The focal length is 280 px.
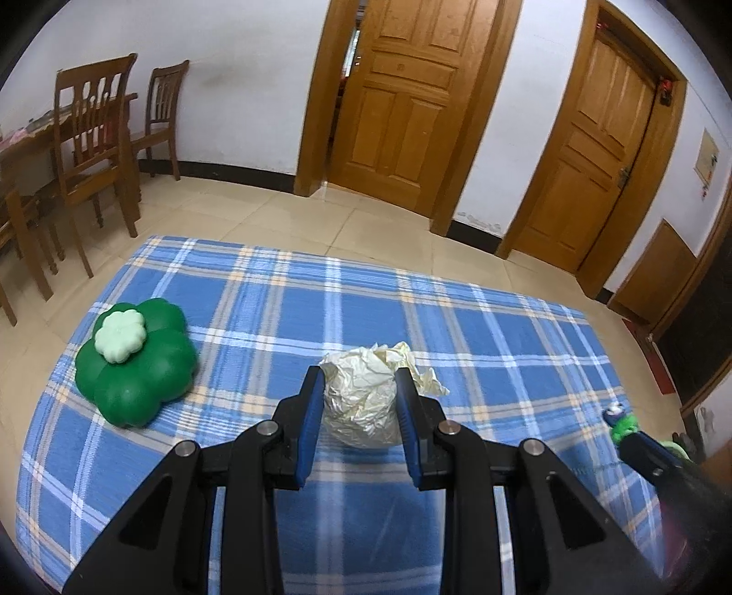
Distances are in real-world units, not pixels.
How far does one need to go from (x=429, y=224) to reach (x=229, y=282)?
1.643m

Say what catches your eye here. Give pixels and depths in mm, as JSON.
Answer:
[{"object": "blue plaid cloth", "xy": [275, 321], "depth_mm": 201}, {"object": "crumpled paper ball", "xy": [362, 403], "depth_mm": 97}]

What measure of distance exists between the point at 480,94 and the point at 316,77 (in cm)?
87.7

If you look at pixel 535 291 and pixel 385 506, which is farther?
pixel 535 291

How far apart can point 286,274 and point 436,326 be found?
0.138 m

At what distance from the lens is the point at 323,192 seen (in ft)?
5.807

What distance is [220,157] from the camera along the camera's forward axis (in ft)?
5.107

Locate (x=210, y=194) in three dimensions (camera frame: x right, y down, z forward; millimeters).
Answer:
(-970, -691, 1509)

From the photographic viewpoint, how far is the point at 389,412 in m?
0.098

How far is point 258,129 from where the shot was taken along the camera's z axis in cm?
140.6

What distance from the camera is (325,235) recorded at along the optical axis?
54.02 inches

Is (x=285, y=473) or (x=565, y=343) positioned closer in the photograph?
(x=285, y=473)

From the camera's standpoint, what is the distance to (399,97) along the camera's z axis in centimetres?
137.9

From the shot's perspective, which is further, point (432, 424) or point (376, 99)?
point (376, 99)

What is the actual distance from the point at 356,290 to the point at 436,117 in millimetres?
1639

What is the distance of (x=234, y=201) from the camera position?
147.4 cm

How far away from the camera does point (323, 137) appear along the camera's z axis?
1532mm

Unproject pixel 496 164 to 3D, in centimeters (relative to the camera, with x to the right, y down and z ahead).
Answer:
(73.3, -75.3, 128.1)
